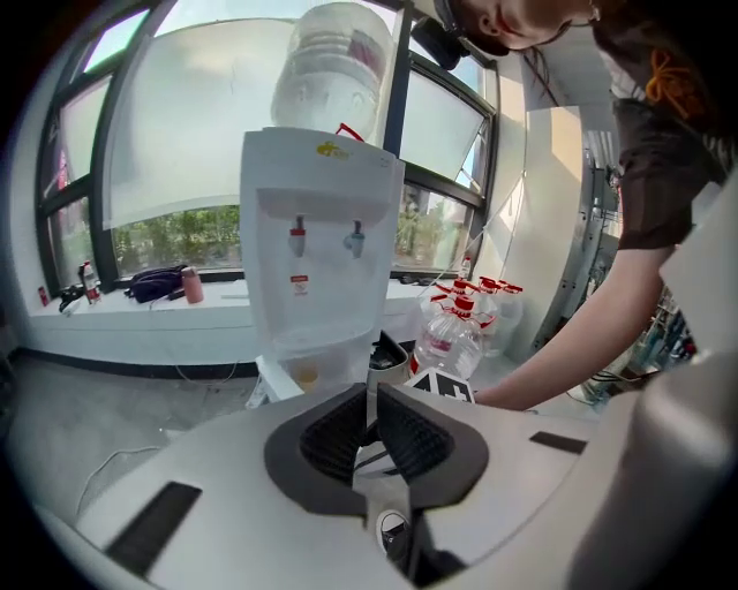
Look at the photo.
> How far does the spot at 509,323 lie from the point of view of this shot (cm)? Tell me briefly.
Depth: 96.0 cm.
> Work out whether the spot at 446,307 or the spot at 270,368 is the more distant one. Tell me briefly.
The farther one is the spot at 446,307.
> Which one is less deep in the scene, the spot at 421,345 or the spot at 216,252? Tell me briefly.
the spot at 421,345
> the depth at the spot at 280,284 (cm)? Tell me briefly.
Roughly 31.5 cm.
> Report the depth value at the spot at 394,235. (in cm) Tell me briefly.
36.7 cm, roughly.
